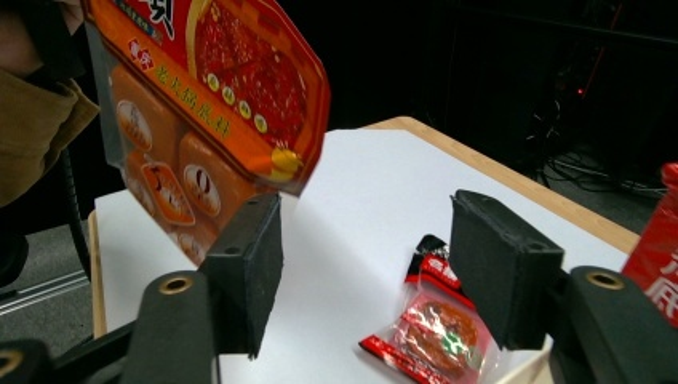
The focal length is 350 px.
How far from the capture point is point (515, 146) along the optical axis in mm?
1617

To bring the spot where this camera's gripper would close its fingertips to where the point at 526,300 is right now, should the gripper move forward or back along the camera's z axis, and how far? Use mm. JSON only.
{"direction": "back", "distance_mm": 40}

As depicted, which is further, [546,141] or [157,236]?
[546,141]

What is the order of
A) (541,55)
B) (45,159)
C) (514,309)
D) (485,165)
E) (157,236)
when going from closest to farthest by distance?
(514,309)
(45,159)
(157,236)
(485,165)
(541,55)

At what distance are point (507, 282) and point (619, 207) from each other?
6.228 ft

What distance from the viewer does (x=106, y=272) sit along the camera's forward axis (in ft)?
1.218

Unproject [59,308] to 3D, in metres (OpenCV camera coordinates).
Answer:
(-0.883, 0.368, 1.094)

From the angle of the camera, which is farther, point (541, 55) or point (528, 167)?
point (528, 167)

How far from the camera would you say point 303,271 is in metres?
0.371

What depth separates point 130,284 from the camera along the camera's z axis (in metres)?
0.358

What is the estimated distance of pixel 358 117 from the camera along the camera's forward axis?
163.3 cm

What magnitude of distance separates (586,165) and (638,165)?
235mm

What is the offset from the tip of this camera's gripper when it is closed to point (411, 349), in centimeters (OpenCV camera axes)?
(5.1, 12.2, 17.0)

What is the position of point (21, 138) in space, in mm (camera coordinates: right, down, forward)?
(-264, -45, 287)

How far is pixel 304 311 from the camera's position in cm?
33.1

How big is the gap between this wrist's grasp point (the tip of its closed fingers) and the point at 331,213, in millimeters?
339

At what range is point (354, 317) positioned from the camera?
32.5cm

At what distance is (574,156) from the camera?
187.7 centimetres

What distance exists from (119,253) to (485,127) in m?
1.620

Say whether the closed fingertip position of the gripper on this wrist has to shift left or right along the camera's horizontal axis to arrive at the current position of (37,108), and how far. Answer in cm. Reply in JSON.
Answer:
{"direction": "left", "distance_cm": 25.4}

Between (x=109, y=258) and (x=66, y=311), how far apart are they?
97.0 cm

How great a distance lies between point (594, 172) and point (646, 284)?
187.8 cm

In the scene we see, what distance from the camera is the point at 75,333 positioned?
1.021 meters

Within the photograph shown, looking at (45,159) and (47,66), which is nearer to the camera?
(47,66)

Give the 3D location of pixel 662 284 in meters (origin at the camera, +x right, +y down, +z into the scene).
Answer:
(0.186, 0.053, 0.198)

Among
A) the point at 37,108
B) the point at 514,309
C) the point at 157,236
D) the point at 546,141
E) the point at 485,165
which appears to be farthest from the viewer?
the point at 546,141

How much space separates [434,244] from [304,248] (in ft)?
0.473
